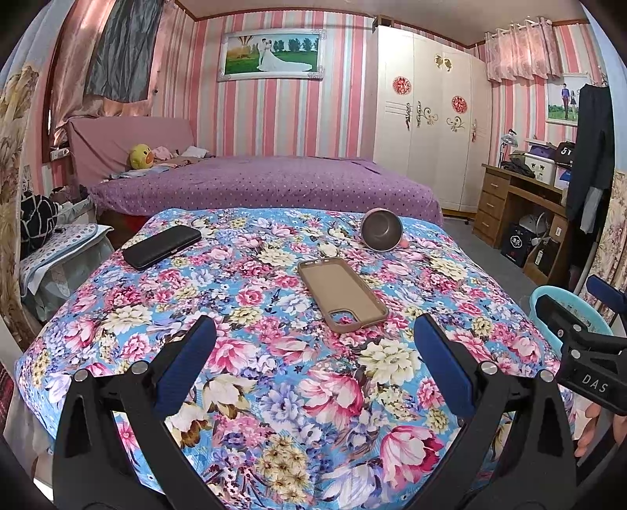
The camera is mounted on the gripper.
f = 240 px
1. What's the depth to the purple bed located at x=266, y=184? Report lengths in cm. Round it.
109 cm
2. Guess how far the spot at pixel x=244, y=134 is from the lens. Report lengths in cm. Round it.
271 cm
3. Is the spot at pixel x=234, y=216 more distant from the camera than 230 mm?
yes
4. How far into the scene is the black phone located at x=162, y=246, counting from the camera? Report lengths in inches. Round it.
15 in
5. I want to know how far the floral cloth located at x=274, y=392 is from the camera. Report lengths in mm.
177 mm
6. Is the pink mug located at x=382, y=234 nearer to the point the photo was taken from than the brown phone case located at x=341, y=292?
no
